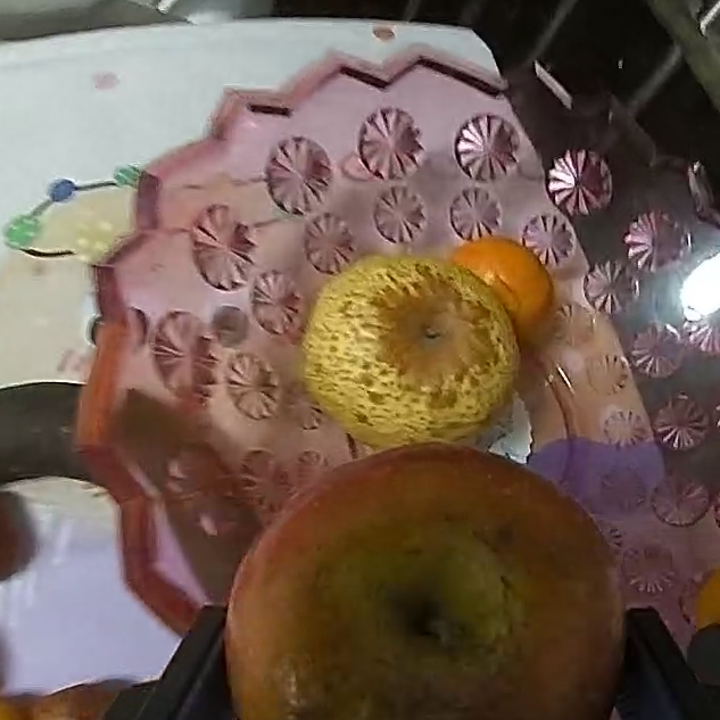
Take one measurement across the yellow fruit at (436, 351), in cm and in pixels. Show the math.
True size ≈ 6.8 cm
Edge pixels: (303, 351), (518, 351)
Size in the image = 518 − 303 = 215 px
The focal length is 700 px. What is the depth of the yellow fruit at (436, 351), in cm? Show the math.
Depth = focal length × true size ÷ size in the image = 700 × 6.8 ÷ 215 = 22.1 cm
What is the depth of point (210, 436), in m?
0.206
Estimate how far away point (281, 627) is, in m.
0.088
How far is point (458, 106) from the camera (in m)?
0.260
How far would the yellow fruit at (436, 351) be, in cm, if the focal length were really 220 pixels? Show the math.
Depth = focal length × true size ÷ size in the image = 220 × 6.8 ÷ 215 = 7.0 cm
